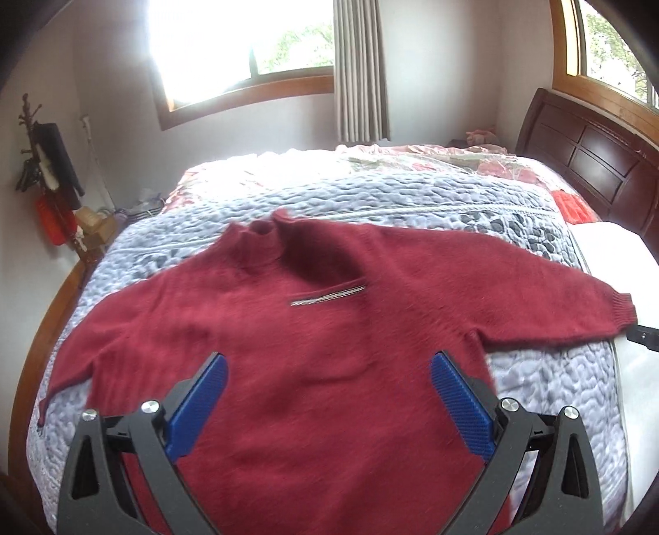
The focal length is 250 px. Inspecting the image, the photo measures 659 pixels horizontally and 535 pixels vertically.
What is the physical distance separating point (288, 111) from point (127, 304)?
1.669 meters

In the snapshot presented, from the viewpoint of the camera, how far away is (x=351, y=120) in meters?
1.398

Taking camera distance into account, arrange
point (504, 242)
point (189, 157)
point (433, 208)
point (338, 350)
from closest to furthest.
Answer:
point (338, 350), point (504, 242), point (433, 208), point (189, 157)

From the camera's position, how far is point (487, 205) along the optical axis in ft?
1.085

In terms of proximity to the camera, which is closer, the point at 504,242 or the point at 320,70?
the point at 504,242

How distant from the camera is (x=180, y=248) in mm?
398

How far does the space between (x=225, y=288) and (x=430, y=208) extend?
0.315 meters

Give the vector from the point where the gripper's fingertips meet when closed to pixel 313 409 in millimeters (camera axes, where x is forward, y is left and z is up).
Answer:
(74, 14, -80)

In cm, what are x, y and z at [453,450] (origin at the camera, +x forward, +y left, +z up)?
(15.7, -10.4, -14.2)

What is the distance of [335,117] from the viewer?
1.417 m

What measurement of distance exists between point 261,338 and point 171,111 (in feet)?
6.881

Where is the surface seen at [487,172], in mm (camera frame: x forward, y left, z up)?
(887, -701, 477)

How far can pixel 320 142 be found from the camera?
5.280 feet

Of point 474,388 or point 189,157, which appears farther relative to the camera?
point 189,157

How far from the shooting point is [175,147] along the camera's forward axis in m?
1.563

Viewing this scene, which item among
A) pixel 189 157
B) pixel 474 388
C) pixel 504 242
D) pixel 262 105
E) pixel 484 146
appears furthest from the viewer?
pixel 189 157

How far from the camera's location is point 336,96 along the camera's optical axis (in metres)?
1.284

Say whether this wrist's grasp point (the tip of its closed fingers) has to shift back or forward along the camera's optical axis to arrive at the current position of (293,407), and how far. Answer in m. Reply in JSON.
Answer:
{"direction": "forward", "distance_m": 0.076}

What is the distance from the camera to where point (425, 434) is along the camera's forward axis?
0.565ft

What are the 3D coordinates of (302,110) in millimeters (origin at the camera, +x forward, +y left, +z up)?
(1451, 182, 1168)

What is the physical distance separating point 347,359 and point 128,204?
267.4 centimetres

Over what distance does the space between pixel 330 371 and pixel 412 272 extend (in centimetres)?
14.6

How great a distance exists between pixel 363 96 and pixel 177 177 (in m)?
1.595

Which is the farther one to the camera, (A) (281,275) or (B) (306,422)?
(A) (281,275)

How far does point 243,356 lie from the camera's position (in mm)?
245

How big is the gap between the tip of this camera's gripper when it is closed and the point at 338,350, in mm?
115

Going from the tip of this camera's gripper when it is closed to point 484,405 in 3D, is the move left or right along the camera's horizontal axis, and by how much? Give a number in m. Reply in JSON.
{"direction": "right", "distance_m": 0.053}
